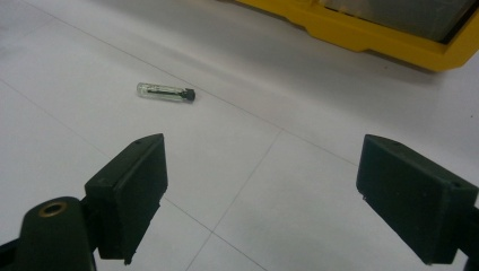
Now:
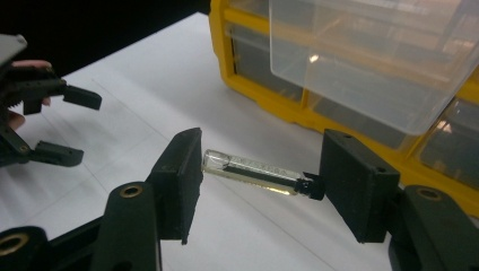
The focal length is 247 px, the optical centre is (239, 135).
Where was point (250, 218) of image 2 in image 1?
[155, 78]
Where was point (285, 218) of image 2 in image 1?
[192, 74]
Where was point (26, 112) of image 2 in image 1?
out of view
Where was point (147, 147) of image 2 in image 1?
[44, 32]
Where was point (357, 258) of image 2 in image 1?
[260, 96]
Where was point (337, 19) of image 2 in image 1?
out of view
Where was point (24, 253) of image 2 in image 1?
on the gripper
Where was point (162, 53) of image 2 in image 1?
out of view
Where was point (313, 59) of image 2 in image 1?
out of view
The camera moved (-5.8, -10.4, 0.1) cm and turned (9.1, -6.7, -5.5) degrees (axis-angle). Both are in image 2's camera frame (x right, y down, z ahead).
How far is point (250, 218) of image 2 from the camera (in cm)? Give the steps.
Match in image 1: (155, 78)
Lens distortion: small
Corrected for the turn = (155, 78) rotated by (-9.1, 6.7, 5.5) degrees = (191, 113)
Disparity in y = 113 − 218 = -105 px
Pixels from centre = 113 − 135 = -22 px
Depth = (focal length × move down − pixels from centre × move ahead) ÷ disparity = (247 × (-10.4) − (-22) × 0.1) ÷ (-105) = (-2568.8 − (-2.2)) ÷ (-105) = -2566.6 ÷ (-105) = 24.4 cm
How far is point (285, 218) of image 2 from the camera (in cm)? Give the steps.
Match in image 1: (192, 74)
Lens distortion: small
Corrected for the turn = (192, 74) rotated by (-9.1, 6.7, 5.5) degrees = (226, 112)
Disparity in y = 112 − 218 = -106 px
Pixels from centre = 112 − 135 = -23 px
Depth = (focal length × move down − pixels from centre × move ahead) ÷ disparity = (247 × (-10.4) − (-23) × 0.1) ÷ (-106) = (-2568.8 − (-2.3)) ÷ (-106) = -2566.5 ÷ (-106) = 24.2 cm
